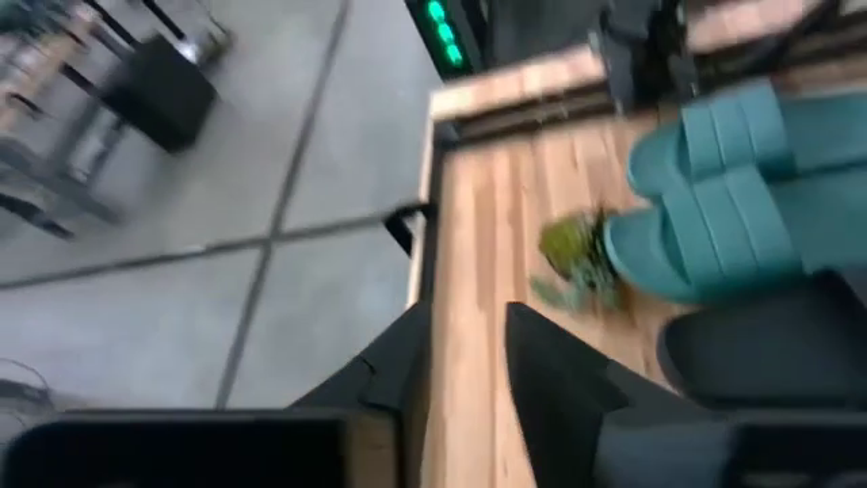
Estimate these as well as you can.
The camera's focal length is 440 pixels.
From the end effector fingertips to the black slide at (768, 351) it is 13 inches.
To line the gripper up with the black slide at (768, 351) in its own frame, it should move 9 inches right and 5 inches down.
